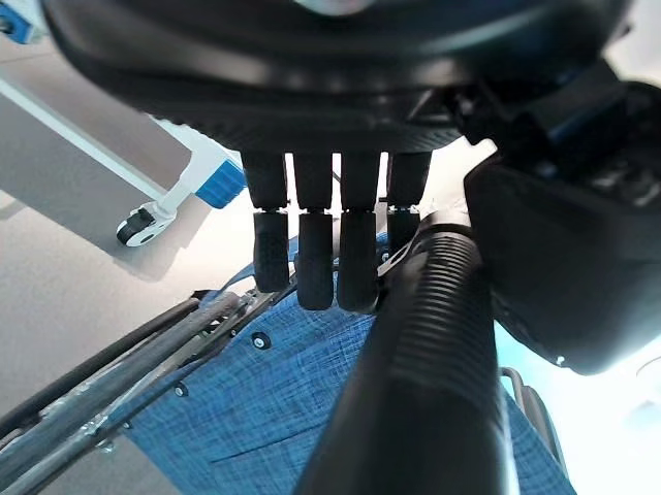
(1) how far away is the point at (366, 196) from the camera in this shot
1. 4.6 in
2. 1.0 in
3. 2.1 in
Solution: 1. 4.6 in
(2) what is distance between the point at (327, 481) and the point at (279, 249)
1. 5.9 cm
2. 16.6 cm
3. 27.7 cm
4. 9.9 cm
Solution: 4. 9.9 cm
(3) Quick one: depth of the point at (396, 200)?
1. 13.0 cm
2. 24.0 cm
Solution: 1. 13.0 cm
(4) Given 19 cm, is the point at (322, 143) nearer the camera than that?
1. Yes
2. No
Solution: 1. Yes
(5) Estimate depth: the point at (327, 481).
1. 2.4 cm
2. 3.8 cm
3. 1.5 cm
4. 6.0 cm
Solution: 2. 3.8 cm
